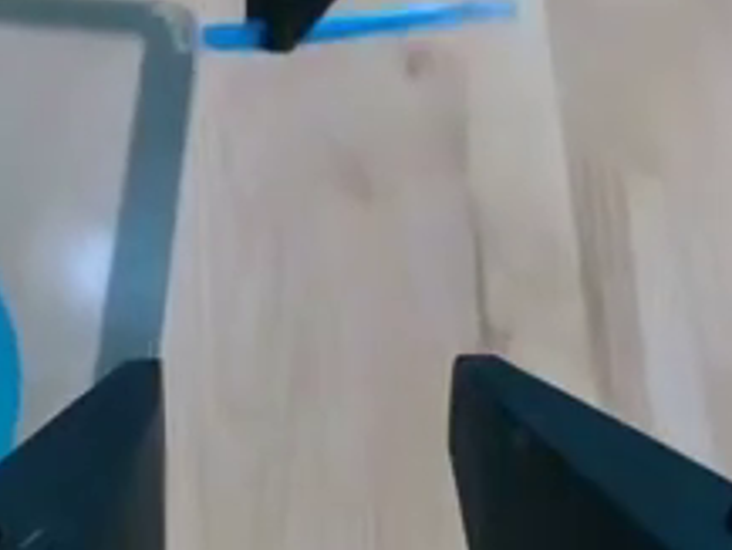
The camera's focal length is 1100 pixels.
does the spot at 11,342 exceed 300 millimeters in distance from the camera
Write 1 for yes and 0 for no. 1
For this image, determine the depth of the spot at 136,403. 93 millimeters
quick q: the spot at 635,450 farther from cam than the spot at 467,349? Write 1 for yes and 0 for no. 0
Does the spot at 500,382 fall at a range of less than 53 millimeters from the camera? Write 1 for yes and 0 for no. 0
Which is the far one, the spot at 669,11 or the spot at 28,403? the spot at 669,11
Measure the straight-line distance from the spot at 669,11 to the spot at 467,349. 248 millimeters
